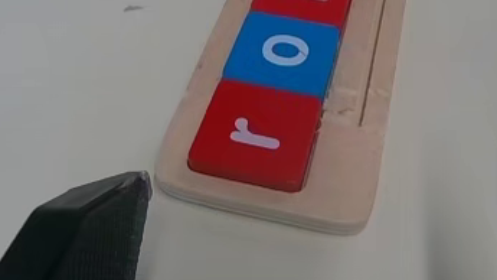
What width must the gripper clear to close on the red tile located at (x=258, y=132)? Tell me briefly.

Probably around 1.3 inches.

